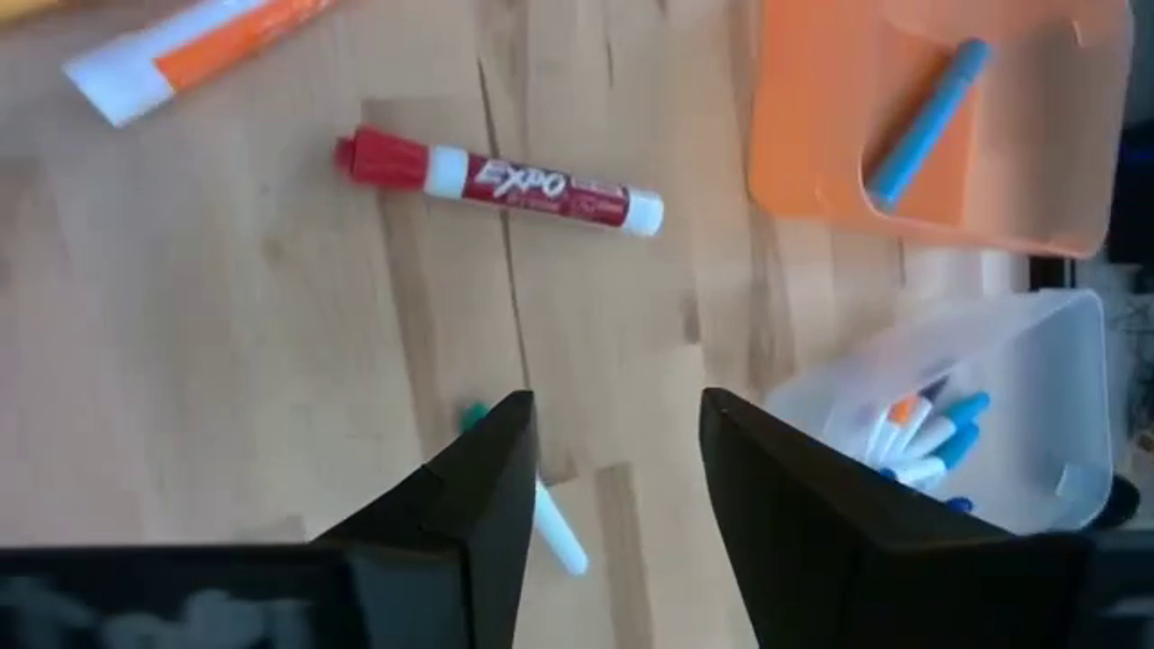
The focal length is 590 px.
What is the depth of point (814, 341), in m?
0.301
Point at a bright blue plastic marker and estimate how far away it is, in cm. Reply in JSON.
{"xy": [904, 163], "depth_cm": 29.5}
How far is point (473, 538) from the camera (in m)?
0.064
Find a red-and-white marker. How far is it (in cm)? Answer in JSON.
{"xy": [386, 161], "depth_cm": 18.7}
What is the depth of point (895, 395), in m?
0.239
